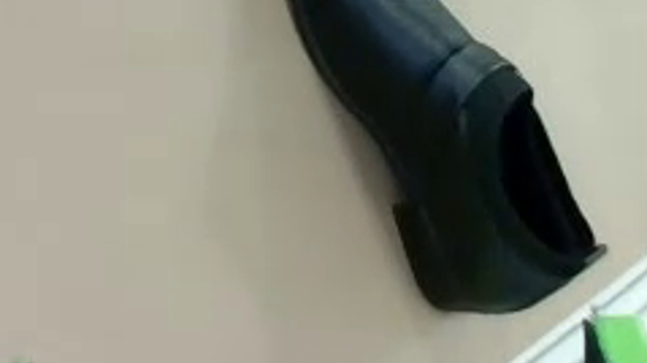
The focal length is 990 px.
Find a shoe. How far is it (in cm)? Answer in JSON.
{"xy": [494, 226], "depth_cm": 48.1}
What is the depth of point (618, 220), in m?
0.696
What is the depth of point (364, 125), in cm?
53.1
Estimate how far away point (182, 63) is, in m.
0.484
